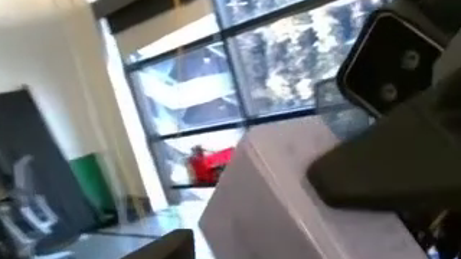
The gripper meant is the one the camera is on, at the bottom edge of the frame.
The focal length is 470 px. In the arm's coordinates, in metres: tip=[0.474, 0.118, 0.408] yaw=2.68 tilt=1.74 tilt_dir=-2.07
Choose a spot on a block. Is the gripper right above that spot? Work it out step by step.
Block: at (306, 252)
Where the gripper would land: (323, 251)
Error right in the picture ≈ -0.004 m
Error up in the picture ≈ -0.010 m
Picture right, in the arm's axes = (cos(yaw), sin(yaw)) = (cos(2.68), sin(2.68)) = (-0.895, 0.445)
Picture up, in the arm's axes = (-sin(yaw), cos(yaw)) = (-0.445, -0.895)
Move = error right × picture right + error up × picture up = -0.004 × (-0.895, 0.445) + (-0.010) × (-0.445, -0.895) = (0.008, 0.007) m
New position = tip + move = (0.474, 0.118) + (0.008, 0.007) = (0.482, 0.125) m
Length of the move = √(0.008² + 0.007²) = 0.011 m
Lined up (within 0.02 m)? 0.011 < 0.02, so yes
